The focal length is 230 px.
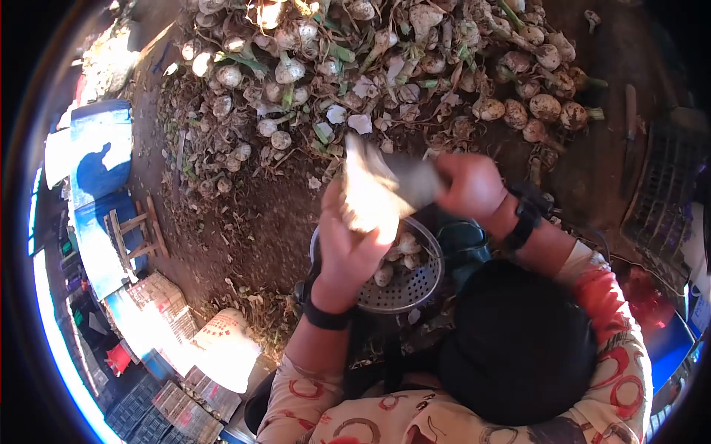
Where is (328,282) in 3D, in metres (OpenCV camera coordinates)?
(-0.047, 0.058, 0.223)

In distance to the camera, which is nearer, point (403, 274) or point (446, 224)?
point (446, 224)

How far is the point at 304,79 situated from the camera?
0.352 meters

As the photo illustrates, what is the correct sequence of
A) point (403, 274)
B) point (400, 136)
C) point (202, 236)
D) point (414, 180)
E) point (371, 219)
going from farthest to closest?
point (202, 236), point (403, 274), point (400, 136), point (414, 180), point (371, 219)

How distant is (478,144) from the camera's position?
0.399 m

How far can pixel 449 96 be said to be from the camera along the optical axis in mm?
366

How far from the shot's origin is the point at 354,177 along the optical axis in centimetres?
18.7

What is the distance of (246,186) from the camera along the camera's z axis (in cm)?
52.1

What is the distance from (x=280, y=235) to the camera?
1.855 ft

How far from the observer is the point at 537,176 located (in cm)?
37.9

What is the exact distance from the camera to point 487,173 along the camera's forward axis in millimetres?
240

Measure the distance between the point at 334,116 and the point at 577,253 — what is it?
0.463m

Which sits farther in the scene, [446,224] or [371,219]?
[446,224]

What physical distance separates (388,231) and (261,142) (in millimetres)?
446

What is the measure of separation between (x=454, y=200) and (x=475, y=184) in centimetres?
3.2

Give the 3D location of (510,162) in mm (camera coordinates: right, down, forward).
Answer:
(282, -129, 402)

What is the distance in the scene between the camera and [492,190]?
0.797 feet

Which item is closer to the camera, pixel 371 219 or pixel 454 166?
pixel 371 219

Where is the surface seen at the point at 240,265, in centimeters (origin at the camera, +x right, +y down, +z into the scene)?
(-43.3, 13.2, 63.9)

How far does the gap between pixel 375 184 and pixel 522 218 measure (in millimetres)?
181

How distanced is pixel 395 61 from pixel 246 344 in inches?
35.40

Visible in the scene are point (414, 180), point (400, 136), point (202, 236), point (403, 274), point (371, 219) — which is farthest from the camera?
point (202, 236)

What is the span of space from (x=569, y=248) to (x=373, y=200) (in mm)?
244
